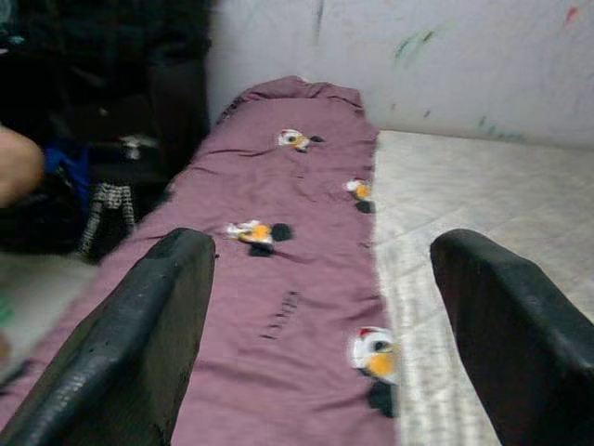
I'd like to know how much farther the surface at (x=498, y=133) is than the surface at (x=142, y=283) from where the camera is.
121.3 centimeters

Tell me how far into the scene the surface at (x=178, y=20) sits, measured from the camera.
96.2 centimeters

Which is farther out, the surface at (x=200, y=208) or the surface at (x=450, y=275)?
the surface at (x=200, y=208)

Work out how far the surface at (x=546, y=214) is from the camera's viewpoint.
89.1 centimeters

